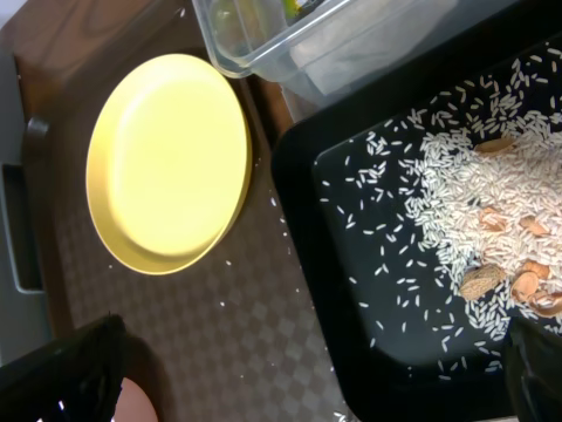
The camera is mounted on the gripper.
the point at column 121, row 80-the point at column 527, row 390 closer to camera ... the point at column 527, row 390
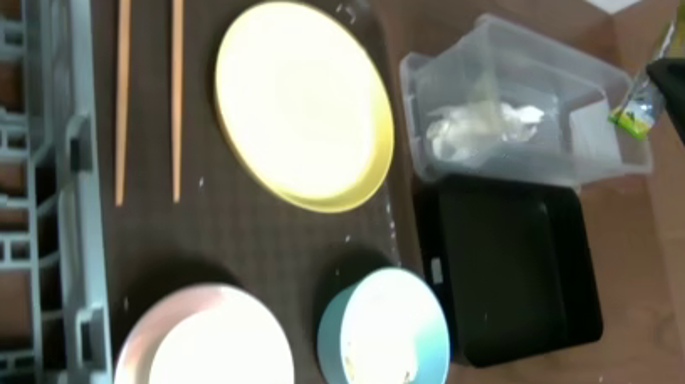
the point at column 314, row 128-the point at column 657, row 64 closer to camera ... the point at column 657, row 64
